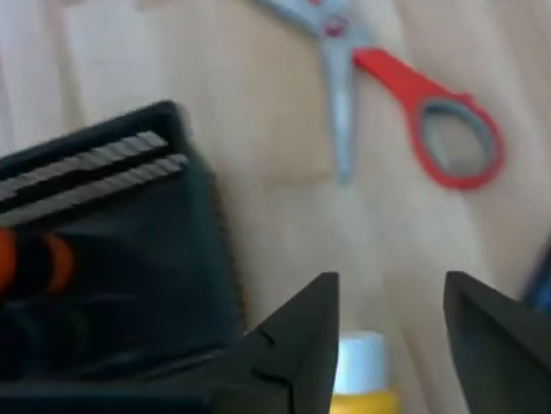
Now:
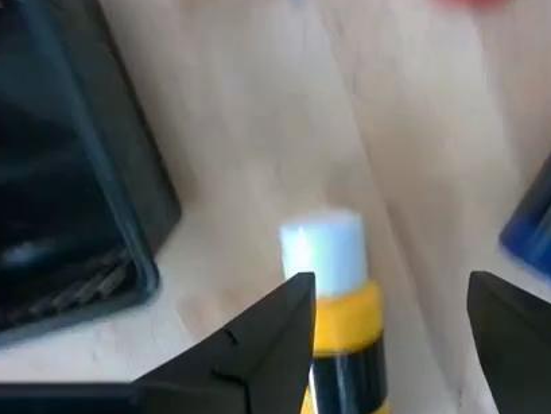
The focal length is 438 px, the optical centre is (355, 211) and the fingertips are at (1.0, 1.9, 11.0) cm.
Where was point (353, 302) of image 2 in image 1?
[377, 401]
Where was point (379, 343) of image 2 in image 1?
out of view
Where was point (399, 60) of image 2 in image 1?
[412, 223]
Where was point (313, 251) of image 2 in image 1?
[348, 359]
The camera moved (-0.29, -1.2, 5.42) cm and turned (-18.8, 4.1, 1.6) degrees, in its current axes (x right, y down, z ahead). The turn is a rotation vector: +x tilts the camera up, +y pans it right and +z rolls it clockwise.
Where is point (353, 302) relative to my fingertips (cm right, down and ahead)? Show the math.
Same point in image 1: (377, 401)
Lens distortion: small
Without the rotation = (377, 401) rotated by (18.8, -4.1, -1.6) degrees = (348, 246)
Shift in y = 246 - 302 = -56 px
Pixels from centre = 246 - 211 = 35 px
Depth = (focal length × move down - pixels from centre × move ahead) / shift = (438 × (-1.2) - 35 × 5.42) / (-56) = (-525.6 - 189.7) / (-56) = -715.3 / (-56) = 12.8 cm
Right of the camera = (x - centre x) × depth / focal length = (353 - 355) × 12.8 / 438 = -0.1 cm
Down from the camera = (y - centre y) × depth / focal length = (302 - 211) × 12.8 / 438 = 2.7 cm
Offset = (right, down, depth) - fingertips = (-0.1, 2.7, 12.8) - (1.0, 1.9, 11.0) = (-1.1, 0.8, 1.8) cm
Between the fingers? maybe
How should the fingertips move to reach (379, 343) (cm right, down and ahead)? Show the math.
Same point in image 1: out of view, so can't triangulate
Depth by eye ≈ 13.6 cm
Right of the camera = (x - centre x) × depth / focal length = (379 - 355) × 13.6 / 438 = 0.7 cm
Down from the camera = (y - centre y) × depth / focal length = (343 - 211) × 13.6 / 438 = 4.1 cm
Offset = (right, down, depth) - fingertips = (0.7, 4.1, 13.6) - (1.0, 1.9, 11.0) = (-0.3, 2.2, 2.6) cm
Between the fingers? no
